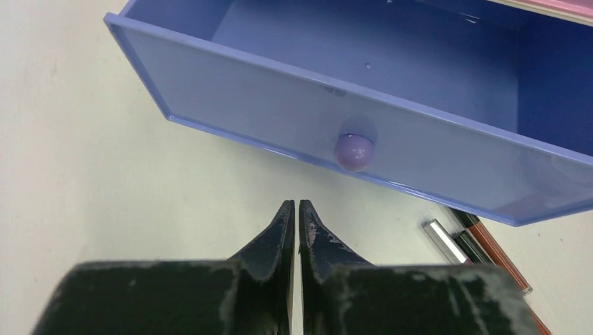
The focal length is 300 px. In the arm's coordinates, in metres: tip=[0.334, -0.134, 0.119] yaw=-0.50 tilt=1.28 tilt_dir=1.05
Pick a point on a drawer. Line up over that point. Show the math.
Drawer: at (431, 90)
Where the gripper would land: (291, 242)
Gap right in the picture ≈ 0.092 m
Gap up in the picture ≈ 0.088 m
Picture right, in the arm's axes = (cos(yaw), sin(yaw)) = (cos(-0.50), sin(-0.50)) = (0.878, -0.479)
Picture up, in the arm's axes = (-sin(yaw), cos(yaw)) = (0.479, 0.878)
Move = gap right × picture right + gap up × picture up = 0.092 × (0.878, -0.479) + 0.088 × (0.479, 0.878) = (0.123, 0.033) m
New position = tip + move = (0.334, -0.134) + (0.123, 0.033) = (0.457, -0.101) m
Distance to move = √(0.123² + 0.033²) = 0.127 m
Already lined up (within 0.02 m)? 0.127 ≥ 0.02, so no
